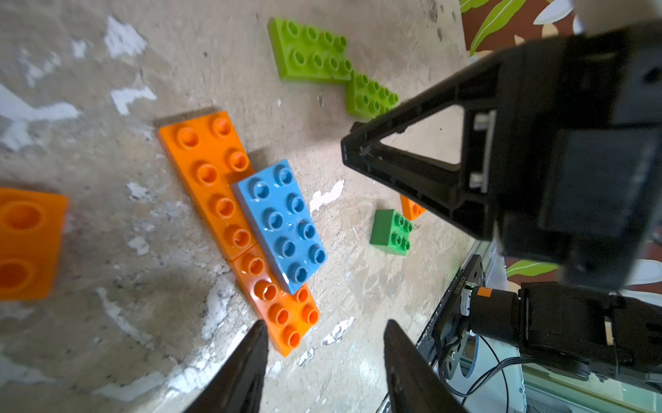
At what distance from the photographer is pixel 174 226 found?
0.108 meters

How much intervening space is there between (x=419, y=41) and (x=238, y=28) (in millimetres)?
261

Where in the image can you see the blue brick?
[281, 225]

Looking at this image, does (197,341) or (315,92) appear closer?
(197,341)

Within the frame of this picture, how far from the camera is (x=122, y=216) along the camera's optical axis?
9.5 centimetres

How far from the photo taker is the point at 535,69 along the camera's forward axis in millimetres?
70

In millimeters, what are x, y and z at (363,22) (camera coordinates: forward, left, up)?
(218, -34, 159)

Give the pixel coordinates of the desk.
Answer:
(107,304)

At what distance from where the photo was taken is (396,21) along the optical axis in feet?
0.859

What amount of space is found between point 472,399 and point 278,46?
1.682ft

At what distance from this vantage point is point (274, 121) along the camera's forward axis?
0.147 metres

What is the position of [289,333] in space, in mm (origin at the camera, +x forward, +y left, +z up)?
(134, 22, -70)

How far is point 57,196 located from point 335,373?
18.3 centimetres

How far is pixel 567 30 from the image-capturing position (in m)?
0.398

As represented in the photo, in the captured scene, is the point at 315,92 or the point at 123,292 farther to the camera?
the point at 315,92

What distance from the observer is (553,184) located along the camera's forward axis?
61 millimetres

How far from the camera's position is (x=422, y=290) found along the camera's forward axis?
0.908 ft

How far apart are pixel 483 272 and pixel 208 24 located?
1.612 ft
